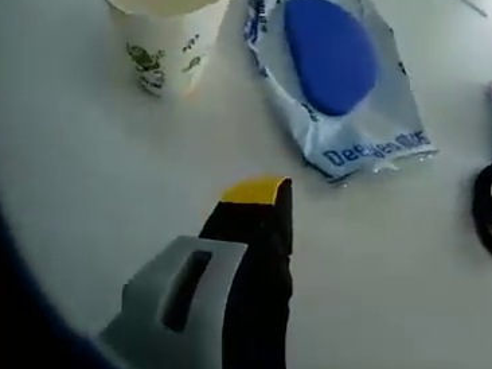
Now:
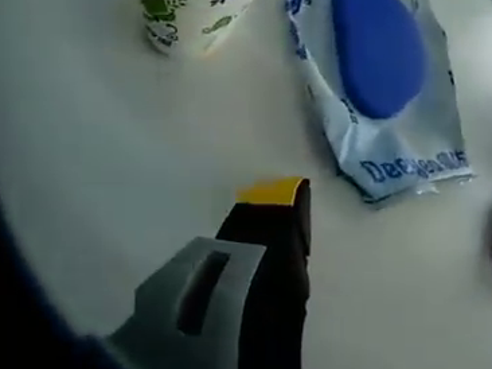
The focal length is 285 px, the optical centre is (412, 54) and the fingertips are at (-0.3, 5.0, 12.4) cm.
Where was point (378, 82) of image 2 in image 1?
[333, 85]
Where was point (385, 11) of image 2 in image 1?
[332, 22]
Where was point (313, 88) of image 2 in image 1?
[276, 99]
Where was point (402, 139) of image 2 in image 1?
[361, 129]
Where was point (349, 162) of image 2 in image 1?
[313, 153]
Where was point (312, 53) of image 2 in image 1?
[272, 71]
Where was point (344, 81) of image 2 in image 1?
[304, 89]
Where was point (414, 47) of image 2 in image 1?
[364, 48]
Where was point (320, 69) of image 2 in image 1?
[280, 83]
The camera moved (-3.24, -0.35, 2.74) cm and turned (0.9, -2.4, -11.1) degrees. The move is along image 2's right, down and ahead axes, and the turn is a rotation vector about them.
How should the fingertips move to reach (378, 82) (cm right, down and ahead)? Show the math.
In image 1: (333, 85)
Lens distortion: too large to triangulate
Depth by eye ≈ 17.7 cm
Right of the camera = (x - centre x) · depth / focal length = (378 - 412) · 17.7 / 285 = -2.1 cm
Down from the camera = (y - centre y) · depth / focal length = (82 - 54) · 17.7 / 285 = 1.7 cm
From the fingertips = (right, down, depth) - fingertips = (-2.1, 1.7, 17.7) - (-0.3, 5.0, 12.4) = (-1.8, -3.3, 5.3) cm
Would the fingertips close on that exact spot? no
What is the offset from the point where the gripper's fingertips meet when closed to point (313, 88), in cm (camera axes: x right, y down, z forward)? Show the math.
In image 1: (276, 99)
Lens distortion: too large to triangulate
Depth by eye ≈ 14.5 cm
Right of the camera ≈ -5.3 cm
Down from the camera ≈ 1.8 cm
From the fingertips = (right, down, depth) - fingertips = (-5.3, 1.8, 14.5) - (-0.3, 5.0, 12.4) = (-5.0, -3.2, 2.1) cm
Would the fingertips close on that exact spot? no
